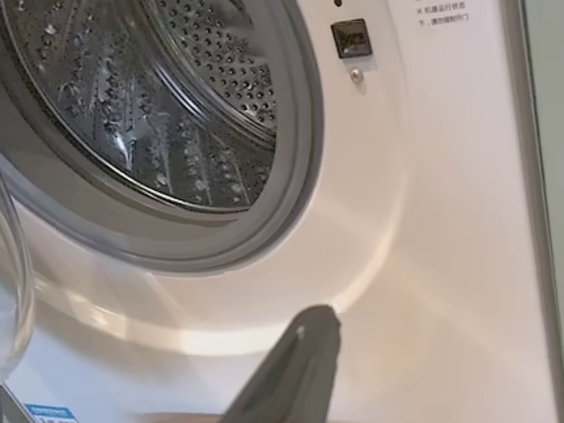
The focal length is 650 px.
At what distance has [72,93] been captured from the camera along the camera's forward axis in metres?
0.633

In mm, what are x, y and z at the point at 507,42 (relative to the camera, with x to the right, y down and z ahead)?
(119, -93, 334)

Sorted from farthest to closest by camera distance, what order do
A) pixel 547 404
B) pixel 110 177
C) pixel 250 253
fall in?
1. pixel 110 177
2. pixel 250 253
3. pixel 547 404

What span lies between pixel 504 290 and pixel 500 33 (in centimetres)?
17.9

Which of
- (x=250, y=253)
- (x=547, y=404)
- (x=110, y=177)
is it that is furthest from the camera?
(x=110, y=177)

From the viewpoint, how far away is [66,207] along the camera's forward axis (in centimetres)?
58.5

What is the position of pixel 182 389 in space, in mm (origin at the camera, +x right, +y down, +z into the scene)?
(-91, 169, 644)

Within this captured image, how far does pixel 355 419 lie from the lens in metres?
0.565

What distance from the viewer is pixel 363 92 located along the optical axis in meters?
0.408

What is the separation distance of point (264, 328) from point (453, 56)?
30.4 centimetres

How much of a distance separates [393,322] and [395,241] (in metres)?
0.077

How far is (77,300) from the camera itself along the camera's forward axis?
2.091ft

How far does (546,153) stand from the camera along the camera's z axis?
0.355 meters

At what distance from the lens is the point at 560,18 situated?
31.3 cm

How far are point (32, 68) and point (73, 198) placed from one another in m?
0.117

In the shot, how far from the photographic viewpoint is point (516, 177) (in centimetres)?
37.2

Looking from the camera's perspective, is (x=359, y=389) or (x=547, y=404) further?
(x=359, y=389)

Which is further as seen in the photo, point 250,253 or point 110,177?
point 110,177

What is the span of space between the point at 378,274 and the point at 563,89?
193mm

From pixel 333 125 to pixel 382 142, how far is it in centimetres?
3.5

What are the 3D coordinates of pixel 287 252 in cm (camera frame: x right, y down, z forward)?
(0.4, 3.2, 51.5)

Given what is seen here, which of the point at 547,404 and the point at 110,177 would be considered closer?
the point at 547,404

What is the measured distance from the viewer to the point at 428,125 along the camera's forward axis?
1.247 ft
